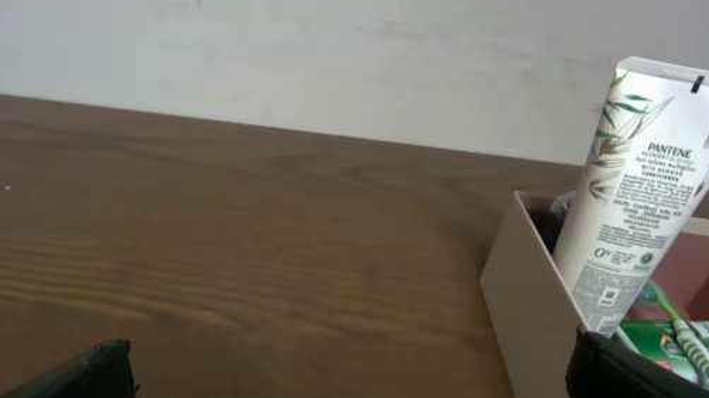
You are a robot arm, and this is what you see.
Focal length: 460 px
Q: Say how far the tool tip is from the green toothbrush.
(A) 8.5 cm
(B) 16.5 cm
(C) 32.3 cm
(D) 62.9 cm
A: C
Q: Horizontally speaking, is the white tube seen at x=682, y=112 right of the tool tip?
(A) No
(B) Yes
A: B
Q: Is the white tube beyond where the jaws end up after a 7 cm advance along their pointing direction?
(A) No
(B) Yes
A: B
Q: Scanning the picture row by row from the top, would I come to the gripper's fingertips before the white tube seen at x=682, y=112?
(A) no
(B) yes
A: A
